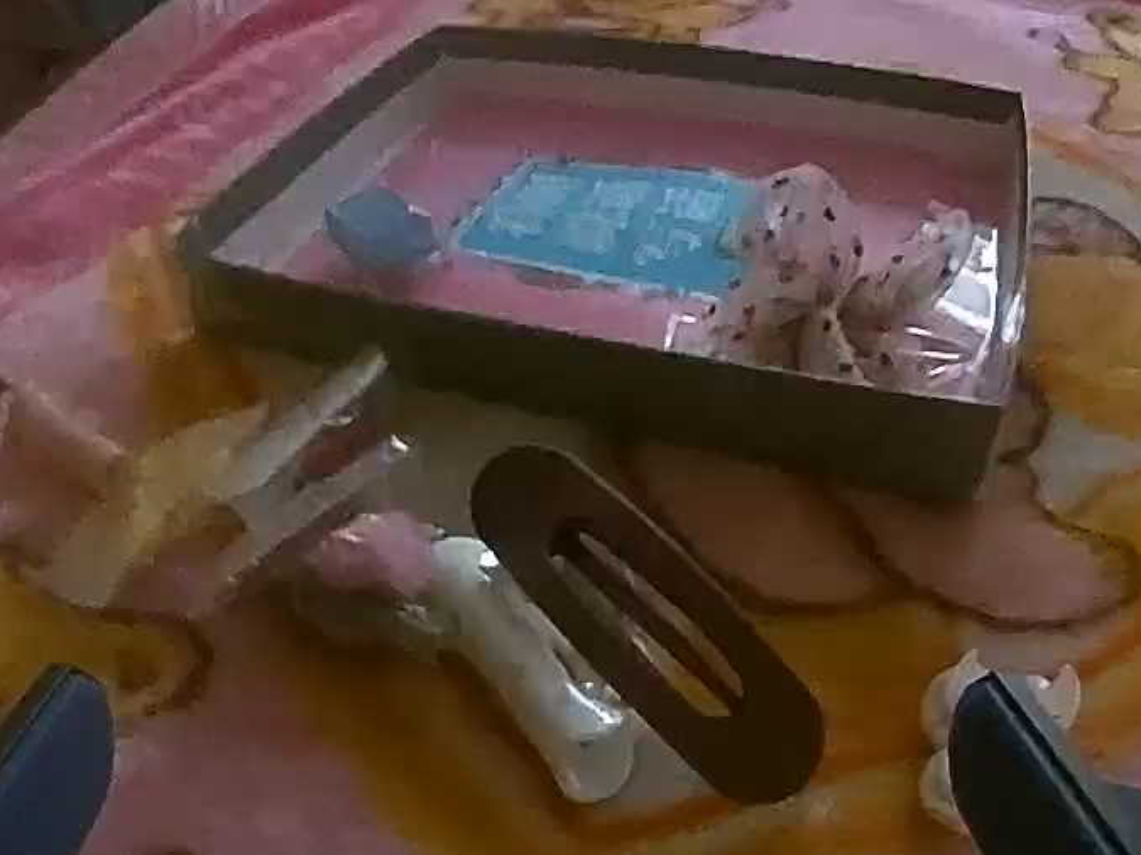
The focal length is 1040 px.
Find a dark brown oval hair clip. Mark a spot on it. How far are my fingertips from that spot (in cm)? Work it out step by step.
Where the fingertips would meet: pixel (537, 679), depth ≈ 12.9 cm
Dark brown oval hair clip: pixel (638, 607), depth ≈ 23.3 cm
Forward = object depth - fingertip depth = 23.3 - 12.9 = 10.4 cm
Right of the fingertips ≈ 2.4 cm
Down from the fingertips ≈ 1.2 cm
Straight-line distance = sqrt(forward^2 + right^2 + down^2) = sqrt(10.4^2 + 2.4^2 + 1.2^2) = 10.7 cm
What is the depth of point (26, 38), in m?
0.645
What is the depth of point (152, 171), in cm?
52.0
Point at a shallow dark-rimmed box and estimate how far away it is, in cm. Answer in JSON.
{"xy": [873, 438], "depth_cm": 29.0}
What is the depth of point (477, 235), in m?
0.423
